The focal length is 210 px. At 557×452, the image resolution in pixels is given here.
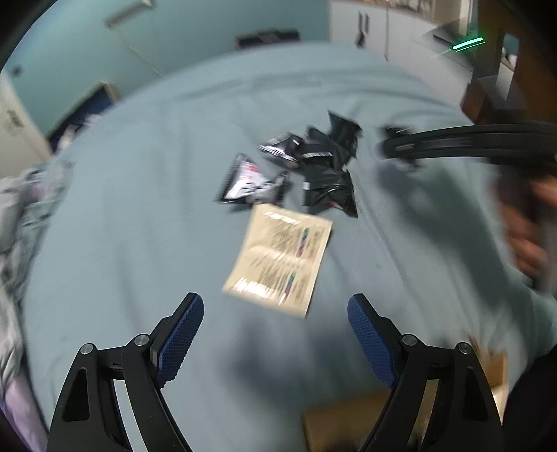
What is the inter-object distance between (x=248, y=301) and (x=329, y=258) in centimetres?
8.6

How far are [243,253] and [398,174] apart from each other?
218 mm

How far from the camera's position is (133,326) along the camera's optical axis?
7.15 inches

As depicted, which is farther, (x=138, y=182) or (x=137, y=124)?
(x=137, y=124)

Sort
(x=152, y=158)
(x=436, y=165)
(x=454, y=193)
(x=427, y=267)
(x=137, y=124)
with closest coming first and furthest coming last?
(x=427, y=267) < (x=454, y=193) < (x=436, y=165) < (x=152, y=158) < (x=137, y=124)

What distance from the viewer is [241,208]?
23.4cm

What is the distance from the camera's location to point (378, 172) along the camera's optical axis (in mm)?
245

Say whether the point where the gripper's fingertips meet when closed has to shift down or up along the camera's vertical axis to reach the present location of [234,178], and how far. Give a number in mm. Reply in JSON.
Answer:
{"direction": "up", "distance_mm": 97}

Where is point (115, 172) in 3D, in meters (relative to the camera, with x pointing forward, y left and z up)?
(0.298, 0.295, 0.118)

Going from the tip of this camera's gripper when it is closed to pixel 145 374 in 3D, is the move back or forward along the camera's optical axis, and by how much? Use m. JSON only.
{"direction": "back", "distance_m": 0.079}

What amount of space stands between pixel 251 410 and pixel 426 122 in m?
0.505

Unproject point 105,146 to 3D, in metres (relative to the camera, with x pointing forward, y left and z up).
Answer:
(0.355, 0.406, 0.217)

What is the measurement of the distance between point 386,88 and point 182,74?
0.590 metres

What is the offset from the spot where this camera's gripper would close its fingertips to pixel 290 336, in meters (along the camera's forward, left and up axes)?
(0.043, -0.012, -0.052)

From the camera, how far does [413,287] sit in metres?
0.182

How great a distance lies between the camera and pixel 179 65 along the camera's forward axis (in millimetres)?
986

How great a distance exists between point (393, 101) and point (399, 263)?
0.348 m

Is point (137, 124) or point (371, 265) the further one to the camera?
point (137, 124)

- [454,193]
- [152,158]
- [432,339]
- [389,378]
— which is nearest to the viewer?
[389,378]

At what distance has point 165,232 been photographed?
22.9cm

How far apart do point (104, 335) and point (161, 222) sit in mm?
162

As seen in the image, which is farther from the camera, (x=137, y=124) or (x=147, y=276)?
(x=137, y=124)

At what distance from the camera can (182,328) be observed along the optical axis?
0.084 metres

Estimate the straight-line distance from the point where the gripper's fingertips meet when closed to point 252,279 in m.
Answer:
0.069

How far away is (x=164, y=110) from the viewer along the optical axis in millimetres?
372

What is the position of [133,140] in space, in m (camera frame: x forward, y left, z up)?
(0.337, 0.294, 0.200)

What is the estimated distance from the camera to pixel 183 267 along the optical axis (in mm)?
208
